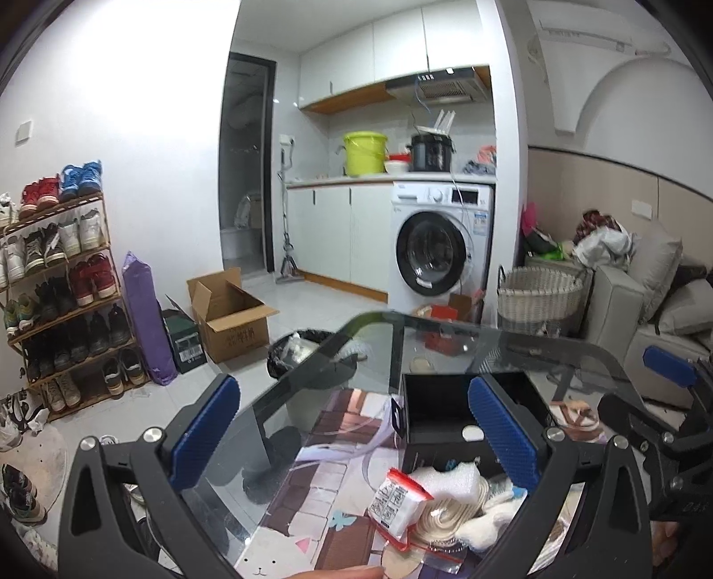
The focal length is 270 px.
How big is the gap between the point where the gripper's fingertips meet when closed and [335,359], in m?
0.42

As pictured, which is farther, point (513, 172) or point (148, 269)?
point (513, 172)

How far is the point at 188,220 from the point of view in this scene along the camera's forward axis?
1.19 m

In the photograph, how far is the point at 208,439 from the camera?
7.4 centimetres

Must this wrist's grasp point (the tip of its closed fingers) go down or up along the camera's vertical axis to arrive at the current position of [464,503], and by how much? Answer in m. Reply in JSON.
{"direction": "down", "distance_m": 0.143}

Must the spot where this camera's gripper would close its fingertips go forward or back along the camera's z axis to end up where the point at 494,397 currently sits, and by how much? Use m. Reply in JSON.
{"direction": "back", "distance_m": 0.045}

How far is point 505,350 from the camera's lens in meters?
0.55

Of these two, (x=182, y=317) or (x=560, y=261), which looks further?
(x=560, y=261)

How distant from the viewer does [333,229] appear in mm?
2051

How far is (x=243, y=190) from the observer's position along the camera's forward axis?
6.879 ft

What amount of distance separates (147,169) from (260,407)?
4.254ft

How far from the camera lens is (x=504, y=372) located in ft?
1.02

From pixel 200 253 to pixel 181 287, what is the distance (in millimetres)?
209

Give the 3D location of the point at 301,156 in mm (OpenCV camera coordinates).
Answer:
(-500, -1307, 2288)

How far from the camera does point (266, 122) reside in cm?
196.7

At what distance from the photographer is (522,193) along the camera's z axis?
122.6 centimetres

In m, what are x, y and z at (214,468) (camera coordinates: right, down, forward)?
(-0.179, 0.221, 0.266)

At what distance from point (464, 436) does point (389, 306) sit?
146.2 cm

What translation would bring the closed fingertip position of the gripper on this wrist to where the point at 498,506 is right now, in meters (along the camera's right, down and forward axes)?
(0.133, 0.159, 0.040)

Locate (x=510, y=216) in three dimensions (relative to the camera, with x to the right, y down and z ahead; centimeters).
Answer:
(78.1, -40.0, 116.9)

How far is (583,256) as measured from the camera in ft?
3.62

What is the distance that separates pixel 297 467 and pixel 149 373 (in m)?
1.11

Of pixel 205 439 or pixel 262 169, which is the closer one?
pixel 205 439

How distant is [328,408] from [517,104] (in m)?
1.60

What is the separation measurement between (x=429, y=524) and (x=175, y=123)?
1659mm

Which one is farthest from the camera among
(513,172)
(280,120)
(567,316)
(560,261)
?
(280,120)

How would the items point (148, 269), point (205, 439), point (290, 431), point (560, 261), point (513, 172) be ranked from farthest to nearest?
point (560, 261)
point (513, 172)
point (148, 269)
point (290, 431)
point (205, 439)
